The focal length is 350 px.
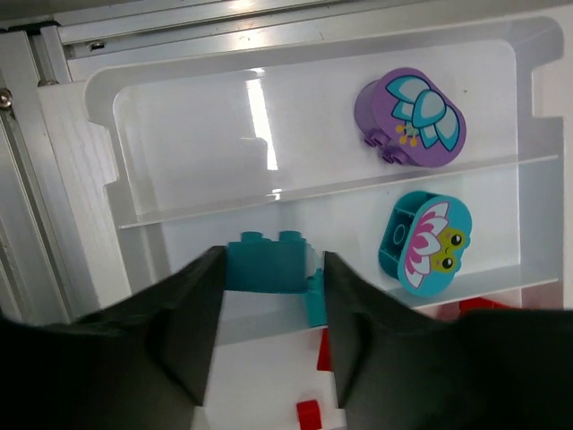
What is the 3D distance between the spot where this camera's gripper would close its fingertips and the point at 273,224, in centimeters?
8.0

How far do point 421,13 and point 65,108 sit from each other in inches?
9.11

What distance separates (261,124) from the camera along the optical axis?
0.22 metres

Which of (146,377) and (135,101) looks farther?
(135,101)

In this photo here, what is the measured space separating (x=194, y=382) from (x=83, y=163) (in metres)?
0.17

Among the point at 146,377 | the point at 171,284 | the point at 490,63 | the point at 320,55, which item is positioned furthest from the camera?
the point at 490,63

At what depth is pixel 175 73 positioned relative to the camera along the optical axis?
19.5 cm

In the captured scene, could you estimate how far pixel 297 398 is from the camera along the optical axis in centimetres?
25.3

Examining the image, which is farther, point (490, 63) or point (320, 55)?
point (490, 63)

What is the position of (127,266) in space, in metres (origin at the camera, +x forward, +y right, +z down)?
(0.193, -0.087, 0.027)

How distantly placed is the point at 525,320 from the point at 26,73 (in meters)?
0.28

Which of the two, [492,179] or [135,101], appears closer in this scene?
[135,101]

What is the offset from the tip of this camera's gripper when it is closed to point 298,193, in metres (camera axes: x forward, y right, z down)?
(0.075, 0.014, -0.033)

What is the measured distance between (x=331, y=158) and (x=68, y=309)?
20.9 cm

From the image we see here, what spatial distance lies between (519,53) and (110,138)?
0.26m

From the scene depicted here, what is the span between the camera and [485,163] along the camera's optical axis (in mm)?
237

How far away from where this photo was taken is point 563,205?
0.696ft

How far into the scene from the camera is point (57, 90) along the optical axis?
203mm

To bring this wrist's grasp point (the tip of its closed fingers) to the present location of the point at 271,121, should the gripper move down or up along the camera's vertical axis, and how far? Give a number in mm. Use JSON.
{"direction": "up", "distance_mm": 76}

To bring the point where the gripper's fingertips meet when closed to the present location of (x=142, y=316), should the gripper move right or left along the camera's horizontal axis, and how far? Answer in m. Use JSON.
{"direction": "left", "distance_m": 0.025}

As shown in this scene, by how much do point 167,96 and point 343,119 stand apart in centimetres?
10.8

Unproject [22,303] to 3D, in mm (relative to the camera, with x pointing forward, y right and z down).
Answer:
(238, -181, 58)

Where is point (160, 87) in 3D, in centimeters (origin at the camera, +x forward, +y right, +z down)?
(20.6, -7.4, -7.7)

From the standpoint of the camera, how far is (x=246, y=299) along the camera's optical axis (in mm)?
235

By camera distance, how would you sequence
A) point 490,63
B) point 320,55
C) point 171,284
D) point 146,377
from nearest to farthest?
1. point 146,377
2. point 171,284
3. point 320,55
4. point 490,63

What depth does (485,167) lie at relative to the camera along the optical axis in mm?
236

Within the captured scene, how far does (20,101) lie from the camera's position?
0.710 ft
